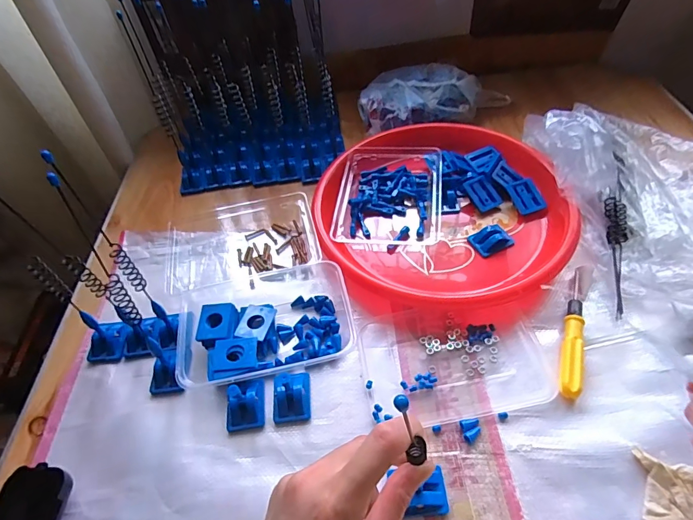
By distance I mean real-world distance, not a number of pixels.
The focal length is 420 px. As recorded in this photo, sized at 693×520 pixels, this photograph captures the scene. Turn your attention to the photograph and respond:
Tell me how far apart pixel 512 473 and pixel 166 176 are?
58.1 cm

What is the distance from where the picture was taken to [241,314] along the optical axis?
1.429ft

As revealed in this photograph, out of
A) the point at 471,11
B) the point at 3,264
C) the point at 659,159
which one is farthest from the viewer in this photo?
the point at 3,264

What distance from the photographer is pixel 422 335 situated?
0.418m

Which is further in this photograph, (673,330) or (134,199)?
(134,199)

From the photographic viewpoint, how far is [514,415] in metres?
0.364

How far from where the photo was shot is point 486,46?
28.68 inches

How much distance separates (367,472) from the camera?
0.691 ft

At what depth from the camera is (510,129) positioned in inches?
25.15

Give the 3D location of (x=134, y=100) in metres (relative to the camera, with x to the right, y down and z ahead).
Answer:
(-0.341, -0.257, 0.672)

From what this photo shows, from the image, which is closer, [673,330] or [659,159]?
[673,330]

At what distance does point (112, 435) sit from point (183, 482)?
0.087 m

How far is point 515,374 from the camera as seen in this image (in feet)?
1.264

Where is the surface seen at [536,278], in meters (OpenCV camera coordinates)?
(0.201, 0.020, 0.441)

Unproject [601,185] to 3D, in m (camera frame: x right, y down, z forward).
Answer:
(0.266, -0.078, 0.436)

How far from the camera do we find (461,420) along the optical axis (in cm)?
36.1

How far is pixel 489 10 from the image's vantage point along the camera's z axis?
68.0 centimetres

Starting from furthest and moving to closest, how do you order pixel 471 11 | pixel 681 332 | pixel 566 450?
pixel 471 11 → pixel 681 332 → pixel 566 450

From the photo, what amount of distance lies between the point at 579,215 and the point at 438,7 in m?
0.452

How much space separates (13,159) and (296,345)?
2.186ft

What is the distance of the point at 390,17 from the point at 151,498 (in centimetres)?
77.7

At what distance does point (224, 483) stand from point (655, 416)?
0.364 meters

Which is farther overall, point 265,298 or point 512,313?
point 265,298
